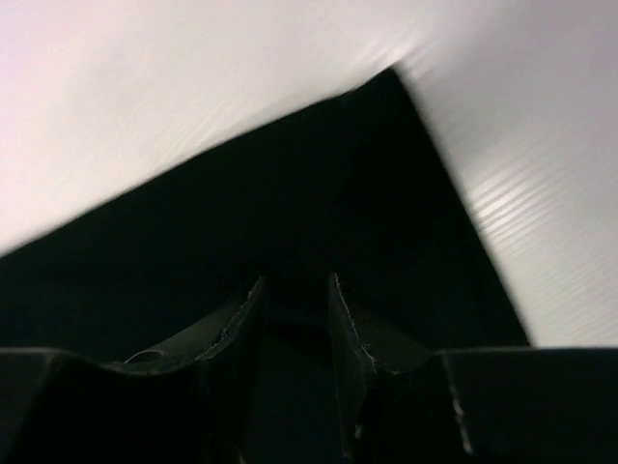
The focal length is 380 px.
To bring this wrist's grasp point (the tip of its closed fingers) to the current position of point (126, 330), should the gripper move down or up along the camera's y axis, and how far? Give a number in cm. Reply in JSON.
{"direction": "down", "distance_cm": 4.2}

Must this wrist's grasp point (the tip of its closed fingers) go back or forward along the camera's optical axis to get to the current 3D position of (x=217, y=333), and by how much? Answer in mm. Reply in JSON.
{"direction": "back", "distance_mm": 60}

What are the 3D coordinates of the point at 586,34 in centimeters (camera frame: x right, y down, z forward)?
(11.6, -8.5, 15.9)

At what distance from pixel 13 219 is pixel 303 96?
20.0cm

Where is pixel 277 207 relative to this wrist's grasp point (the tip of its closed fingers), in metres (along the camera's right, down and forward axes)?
(-0.012, -0.034, 0.054)

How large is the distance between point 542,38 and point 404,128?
67 millimetres

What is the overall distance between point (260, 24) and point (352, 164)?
0.260 feet

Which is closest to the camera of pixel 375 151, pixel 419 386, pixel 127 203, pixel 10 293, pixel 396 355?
pixel 419 386

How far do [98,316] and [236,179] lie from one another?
0.443 feet

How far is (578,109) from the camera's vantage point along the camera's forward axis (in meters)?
0.167

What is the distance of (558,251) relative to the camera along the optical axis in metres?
0.186

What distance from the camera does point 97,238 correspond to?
0.229m

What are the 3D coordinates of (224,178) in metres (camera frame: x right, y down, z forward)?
(-0.046, -0.030, 0.204)

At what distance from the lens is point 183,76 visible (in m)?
0.193

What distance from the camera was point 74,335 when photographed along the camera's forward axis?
9.95 inches

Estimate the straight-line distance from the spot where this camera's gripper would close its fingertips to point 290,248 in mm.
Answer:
60

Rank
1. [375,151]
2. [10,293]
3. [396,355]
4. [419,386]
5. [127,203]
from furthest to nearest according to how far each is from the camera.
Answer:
1. [10,293]
2. [127,203]
3. [375,151]
4. [396,355]
5. [419,386]

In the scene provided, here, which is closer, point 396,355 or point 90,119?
point 396,355

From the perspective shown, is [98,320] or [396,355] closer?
[396,355]

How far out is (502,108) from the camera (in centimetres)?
17.2

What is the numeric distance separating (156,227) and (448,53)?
17.6 cm

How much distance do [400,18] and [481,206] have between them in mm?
94

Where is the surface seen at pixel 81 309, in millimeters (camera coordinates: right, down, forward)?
(-149, 49, 246)

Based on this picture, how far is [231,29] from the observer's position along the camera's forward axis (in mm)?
182

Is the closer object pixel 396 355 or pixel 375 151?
pixel 396 355

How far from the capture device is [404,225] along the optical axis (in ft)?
0.637

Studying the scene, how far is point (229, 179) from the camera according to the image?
0.667ft
